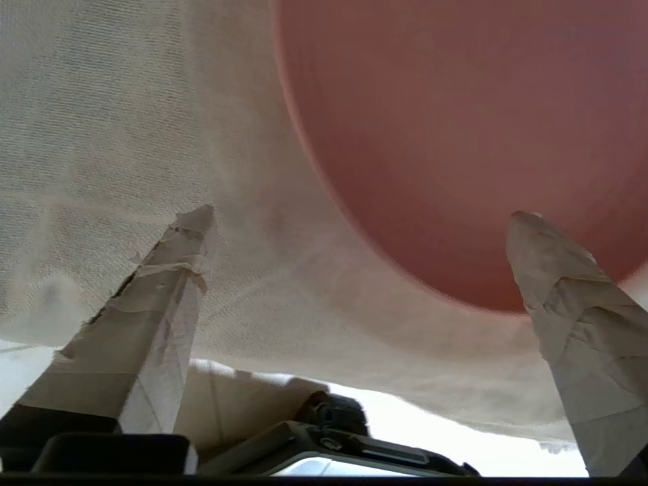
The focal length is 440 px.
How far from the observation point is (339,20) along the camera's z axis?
0.140 meters

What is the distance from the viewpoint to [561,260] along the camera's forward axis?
0.104m

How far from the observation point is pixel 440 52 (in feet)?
0.505

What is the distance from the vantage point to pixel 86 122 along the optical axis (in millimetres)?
118

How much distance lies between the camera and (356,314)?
153mm

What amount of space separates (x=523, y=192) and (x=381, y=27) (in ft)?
0.274

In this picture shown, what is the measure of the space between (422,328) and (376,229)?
0.150ft

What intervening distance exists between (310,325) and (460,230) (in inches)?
2.53

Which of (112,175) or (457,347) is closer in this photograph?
(112,175)

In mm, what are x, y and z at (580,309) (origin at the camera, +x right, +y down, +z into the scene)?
(54, 14, 91)

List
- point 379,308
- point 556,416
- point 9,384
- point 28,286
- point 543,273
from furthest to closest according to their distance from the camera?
1. point 9,384
2. point 556,416
3. point 379,308
4. point 28,286
5. point 543,273

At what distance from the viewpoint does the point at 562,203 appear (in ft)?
0.588

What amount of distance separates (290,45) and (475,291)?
9.8cm

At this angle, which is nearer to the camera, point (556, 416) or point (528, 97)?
point (528, 97)

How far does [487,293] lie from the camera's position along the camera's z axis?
0.486ft

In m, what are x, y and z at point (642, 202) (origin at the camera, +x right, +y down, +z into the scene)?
(0.135, -0.017, 0.183)

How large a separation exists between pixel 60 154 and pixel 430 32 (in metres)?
0.123

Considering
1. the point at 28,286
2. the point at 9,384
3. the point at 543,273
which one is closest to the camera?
the point at 543,273

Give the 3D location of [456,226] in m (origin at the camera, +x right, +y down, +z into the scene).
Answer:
(0.049, -0.006, 0.160)

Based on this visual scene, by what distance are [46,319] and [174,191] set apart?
0.180 ft

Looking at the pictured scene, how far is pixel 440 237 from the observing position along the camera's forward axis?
0.155 m

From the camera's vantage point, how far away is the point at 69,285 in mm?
128

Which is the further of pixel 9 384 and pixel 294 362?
pixel 9 384
